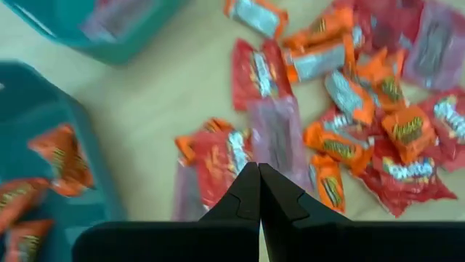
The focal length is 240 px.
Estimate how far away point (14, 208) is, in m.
0.23
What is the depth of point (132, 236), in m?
0.03
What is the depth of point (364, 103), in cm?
24.7
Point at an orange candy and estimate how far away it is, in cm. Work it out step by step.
Pixel: (407, 126)
Endpoints: (399, 111), (421, 150)
Apparent size = sqrt((421 - 399)^2 + (150 - 111)^2) = 45 px
Physical size ≈ 4.8 cm
Distance from the camera = focal length * physical size / apparent size = 240 * 4.8 / 45 = 25.6 cm
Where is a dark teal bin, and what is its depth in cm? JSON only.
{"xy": [55, 17], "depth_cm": 27.2}
